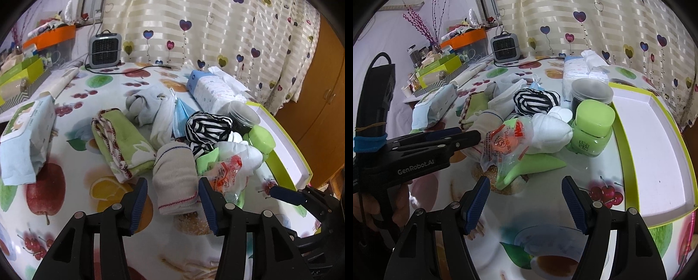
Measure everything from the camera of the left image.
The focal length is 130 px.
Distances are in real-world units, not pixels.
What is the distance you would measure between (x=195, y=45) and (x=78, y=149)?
0.68 metres

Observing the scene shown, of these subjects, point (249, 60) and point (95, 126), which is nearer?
point (95, 126)

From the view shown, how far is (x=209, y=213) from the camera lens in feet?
0.26

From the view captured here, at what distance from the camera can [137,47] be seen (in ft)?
1.54

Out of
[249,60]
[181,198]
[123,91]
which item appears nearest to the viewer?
[181,198]

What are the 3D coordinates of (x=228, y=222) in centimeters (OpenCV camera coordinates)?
(3.3, 4.5, 6.4)

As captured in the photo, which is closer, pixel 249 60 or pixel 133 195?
pixel 133 195

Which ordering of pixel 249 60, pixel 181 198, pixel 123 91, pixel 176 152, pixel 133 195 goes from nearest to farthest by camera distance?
1. pixel 133 195
2. pixel 181 198
3. pixel 176 152
4. pixel 123 91
5. pixel 249 60

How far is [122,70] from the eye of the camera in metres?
0.37

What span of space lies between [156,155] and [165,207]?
0.06m

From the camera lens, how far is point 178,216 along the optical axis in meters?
0.14

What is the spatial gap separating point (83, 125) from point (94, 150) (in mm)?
64

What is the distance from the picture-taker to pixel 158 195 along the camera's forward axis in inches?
4.76

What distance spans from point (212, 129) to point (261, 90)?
0.90 metres

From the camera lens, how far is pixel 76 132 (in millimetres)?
178

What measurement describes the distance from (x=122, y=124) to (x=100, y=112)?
4.2 centimetres

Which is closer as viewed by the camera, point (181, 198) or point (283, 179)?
point (181, 198)

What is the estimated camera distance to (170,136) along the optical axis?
0.19 metres

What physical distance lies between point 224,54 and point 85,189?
2.651 ft

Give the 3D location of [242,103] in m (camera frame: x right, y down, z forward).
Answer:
(0.142, -0.086, 0.232)

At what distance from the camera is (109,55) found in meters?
0.34

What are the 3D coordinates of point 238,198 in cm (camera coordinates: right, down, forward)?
(7.7, 6.2, 13.3)

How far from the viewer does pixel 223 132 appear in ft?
0.61
